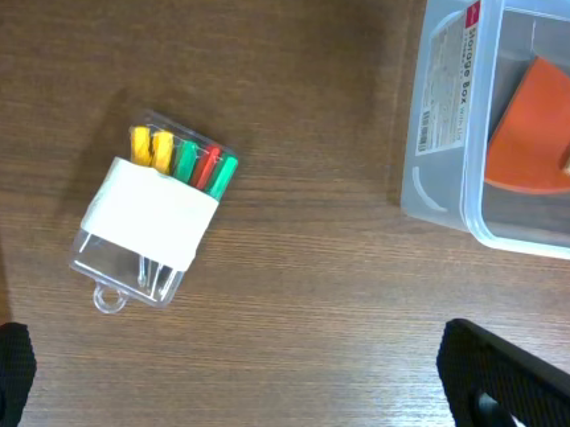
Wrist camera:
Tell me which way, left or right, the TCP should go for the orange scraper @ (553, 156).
Right

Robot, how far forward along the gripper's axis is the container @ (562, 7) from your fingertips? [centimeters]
25.8 centimeters

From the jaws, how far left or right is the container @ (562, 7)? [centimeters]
Right 22.9 centimeters

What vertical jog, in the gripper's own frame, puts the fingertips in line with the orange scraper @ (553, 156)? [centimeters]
Down 4.0 centimeters

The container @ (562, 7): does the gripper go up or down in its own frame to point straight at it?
Up

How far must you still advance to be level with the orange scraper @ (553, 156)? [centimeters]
21.8 centimeters

